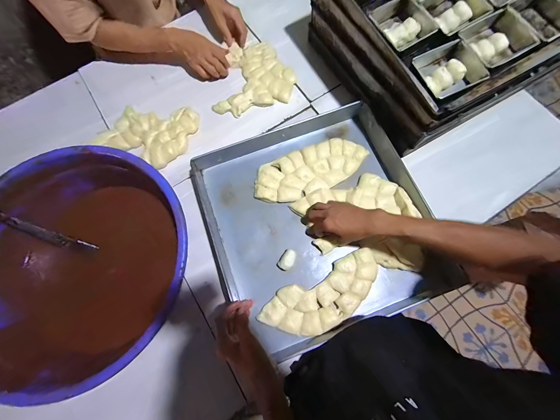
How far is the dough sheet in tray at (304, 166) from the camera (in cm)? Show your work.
Opposite edges: (253, 196), (368, 152)
Real span ≈ 30.0 cm
Span in the image = √((368 - 253)² + (196 - 152)²) = 123 px
Focal length ≈ 240 px
Distance = focal length × real span / span in the image = 240 × 30.0 / 123 = 58.5 cm
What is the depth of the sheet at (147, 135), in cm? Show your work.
Opposite edges: (92, 140), (188, 140)
Real span ≈ 25.0 cm
Span in the image = 188 - 92 = 96 px
Distance = focal length × real span / span in the image = 240 × 25.0 / 96 = 62.5 cm
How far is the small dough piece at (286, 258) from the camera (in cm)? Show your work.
Opposite edges: (293, 250), (281, 270)
Real span ≈ 5.1 cm
Span in the image = √((293 - 281)² + (270 - 250)²) = 23 px
Distance = focal length × real span / span in the image = 240 × 5.1 / 23 = 53.2 cm
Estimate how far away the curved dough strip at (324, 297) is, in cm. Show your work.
Opposite edges: (261, 322), (378, 264)
Real span ≈ 27.6 cm
Span in the image = √((378 - 261)² + (322 - 264)²) = 131 px
Distance = focal length × real span / span in the image = 240 × 27.6 / 131 = 50.6 cm
